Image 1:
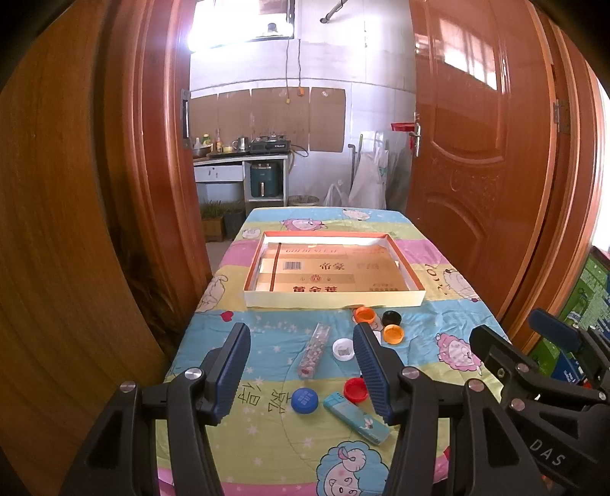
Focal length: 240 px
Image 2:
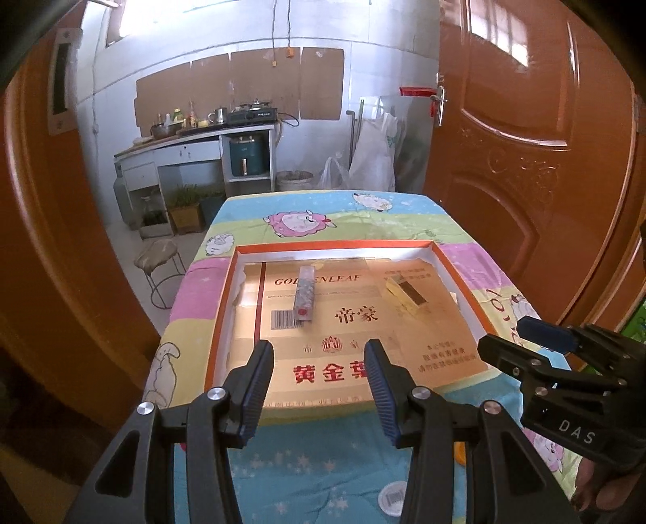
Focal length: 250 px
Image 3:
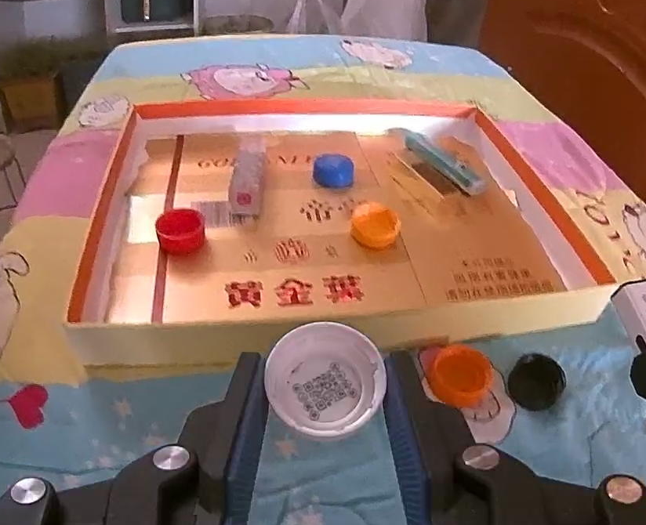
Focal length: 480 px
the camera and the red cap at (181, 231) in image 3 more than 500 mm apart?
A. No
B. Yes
A
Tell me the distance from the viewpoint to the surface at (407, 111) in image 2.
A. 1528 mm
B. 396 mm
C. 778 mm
A
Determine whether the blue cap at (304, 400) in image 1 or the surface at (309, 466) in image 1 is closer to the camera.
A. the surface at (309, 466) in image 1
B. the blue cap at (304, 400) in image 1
A
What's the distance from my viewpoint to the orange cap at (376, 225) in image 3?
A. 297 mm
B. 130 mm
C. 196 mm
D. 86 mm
A
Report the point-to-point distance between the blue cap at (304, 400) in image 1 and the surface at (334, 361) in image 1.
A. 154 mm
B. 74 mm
B
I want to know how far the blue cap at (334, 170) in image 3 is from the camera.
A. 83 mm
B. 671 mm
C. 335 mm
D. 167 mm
C
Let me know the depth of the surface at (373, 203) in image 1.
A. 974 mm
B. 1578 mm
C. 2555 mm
B
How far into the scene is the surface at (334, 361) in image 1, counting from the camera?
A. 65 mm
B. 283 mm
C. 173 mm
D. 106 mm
B
